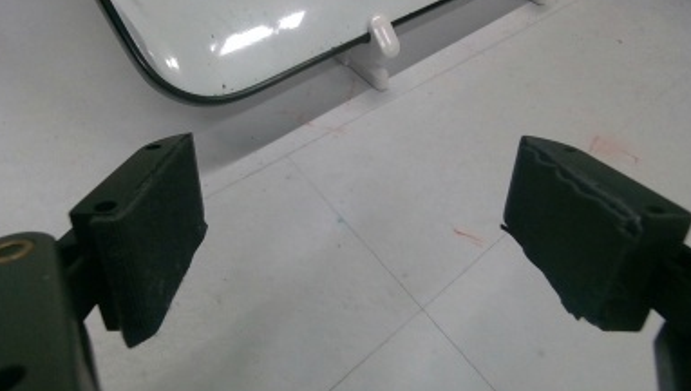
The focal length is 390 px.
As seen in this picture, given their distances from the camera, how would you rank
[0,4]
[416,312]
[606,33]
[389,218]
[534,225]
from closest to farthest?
[534,225] → [416,312] → [389,218] → [0,4] → [606,33]

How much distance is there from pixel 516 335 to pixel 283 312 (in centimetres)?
9.2

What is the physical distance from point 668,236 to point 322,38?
0.156 m

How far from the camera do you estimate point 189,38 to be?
15.3 centimetres

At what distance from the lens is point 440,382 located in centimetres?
14.2

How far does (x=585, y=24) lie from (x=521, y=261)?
21.8cm

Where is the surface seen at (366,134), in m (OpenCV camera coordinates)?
(0.011, -0.031, 0.203)

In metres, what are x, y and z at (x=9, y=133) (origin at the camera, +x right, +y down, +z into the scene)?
(-0.154, -0.029, 0.173)

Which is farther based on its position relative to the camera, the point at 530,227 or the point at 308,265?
the point at 308,265

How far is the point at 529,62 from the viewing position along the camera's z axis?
0.258m

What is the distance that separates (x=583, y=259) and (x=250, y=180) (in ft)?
0.444

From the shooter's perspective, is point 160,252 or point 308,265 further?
point 308,265

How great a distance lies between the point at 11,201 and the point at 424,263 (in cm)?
17.3

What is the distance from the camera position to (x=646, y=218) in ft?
0.226

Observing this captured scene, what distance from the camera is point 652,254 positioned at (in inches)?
2.79

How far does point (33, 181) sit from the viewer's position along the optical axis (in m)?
0.162

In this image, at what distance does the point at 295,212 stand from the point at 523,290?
0.336ft

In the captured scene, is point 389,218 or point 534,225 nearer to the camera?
point 534,225

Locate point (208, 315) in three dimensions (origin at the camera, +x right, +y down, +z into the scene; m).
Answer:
(-0.050, 0.044, 0.142)

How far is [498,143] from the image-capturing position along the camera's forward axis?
21.3cm

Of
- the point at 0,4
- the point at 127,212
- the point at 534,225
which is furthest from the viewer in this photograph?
the point at 0,4

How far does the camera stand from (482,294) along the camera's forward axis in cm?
16.4

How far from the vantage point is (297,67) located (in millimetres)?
179
